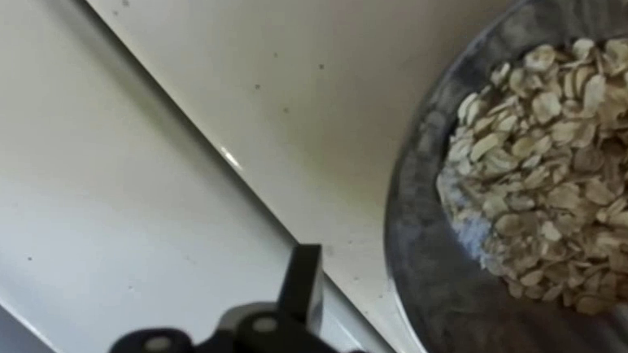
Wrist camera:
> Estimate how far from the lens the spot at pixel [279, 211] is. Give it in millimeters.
197 mm
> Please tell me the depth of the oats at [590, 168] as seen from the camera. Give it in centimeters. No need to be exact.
17 cm
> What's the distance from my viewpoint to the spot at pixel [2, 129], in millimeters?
189 mm
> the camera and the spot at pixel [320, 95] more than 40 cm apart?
no
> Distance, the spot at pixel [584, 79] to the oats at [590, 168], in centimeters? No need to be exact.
3 cm
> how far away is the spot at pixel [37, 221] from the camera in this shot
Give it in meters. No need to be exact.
0.20 m
